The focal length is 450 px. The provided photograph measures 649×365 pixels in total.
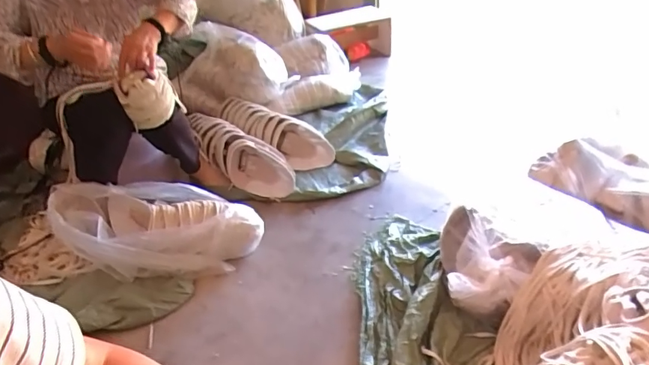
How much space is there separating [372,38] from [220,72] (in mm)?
645

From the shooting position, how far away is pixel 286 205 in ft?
4.450

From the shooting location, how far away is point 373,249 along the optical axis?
1.177m

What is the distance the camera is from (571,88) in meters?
1.566

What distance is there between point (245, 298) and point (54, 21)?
797 millimetres

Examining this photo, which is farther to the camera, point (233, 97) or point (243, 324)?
point (233, 97)

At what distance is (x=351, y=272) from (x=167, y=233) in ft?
1.517

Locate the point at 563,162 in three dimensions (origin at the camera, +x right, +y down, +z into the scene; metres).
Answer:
(0.646, -0.053, 1.205)

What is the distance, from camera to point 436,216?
51.04 inches

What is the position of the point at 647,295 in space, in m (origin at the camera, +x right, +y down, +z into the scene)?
(0.521, 0.183, 0.721)

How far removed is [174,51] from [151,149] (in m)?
0.500

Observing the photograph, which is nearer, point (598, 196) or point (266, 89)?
point (598, 196)

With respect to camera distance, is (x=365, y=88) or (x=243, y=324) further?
(x=365, y=88)

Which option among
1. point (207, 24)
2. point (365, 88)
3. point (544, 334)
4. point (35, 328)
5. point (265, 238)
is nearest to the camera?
point (35, 328)

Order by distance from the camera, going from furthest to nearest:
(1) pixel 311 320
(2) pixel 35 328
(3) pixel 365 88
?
(3) pixel 365 88 → (1) pixel 311 320 → (2) pixel 35 328

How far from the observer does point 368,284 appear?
1093 millimetres

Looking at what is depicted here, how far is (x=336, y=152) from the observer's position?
4.767ft

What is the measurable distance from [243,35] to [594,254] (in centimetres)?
115.2

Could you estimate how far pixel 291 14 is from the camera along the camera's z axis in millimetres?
1809

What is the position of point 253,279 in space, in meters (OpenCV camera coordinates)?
(-0.178, 0.245, 1.128)

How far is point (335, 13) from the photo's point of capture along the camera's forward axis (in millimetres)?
1790

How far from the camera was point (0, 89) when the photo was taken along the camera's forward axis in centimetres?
131.7

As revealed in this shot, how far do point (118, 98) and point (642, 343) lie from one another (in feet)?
3.593
